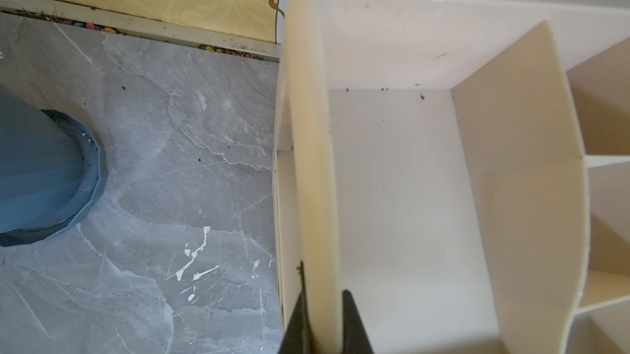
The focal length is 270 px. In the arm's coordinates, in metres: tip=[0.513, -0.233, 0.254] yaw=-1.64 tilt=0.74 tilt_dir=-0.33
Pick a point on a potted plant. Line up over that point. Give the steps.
Potted plant: pixel (20, 159)
Spot straight below the gripper: (321, 305)
Offset right in the image ≈ -0.203 m
Offset up in the image ≈ 0.073 m
Image right, in the arm's axes = (cos(yaw), sin(yaw)) = (cos(-1.64), sin(-1.64)) = (-0.069, -0.998)
Image up, in the arm's axes = (-sin(yaw), cos(yaw)) = (0.998, -0.069)
Move = offset right × image right + offset up × image up = -0.203 × (-0.069, -0.998) + 0.073 × (0.998, -0.069) = (0.087, 0.198) m
New position = tip + move = (0.513, -0.233) + (0.087, 0.198) = (0.600, -0.035) m
Length of the move = √(0.087² + 0.198²) = 0.216 m
Lined up before moving (within 0.02 m)? 0.216 ≥ 0.02, so no
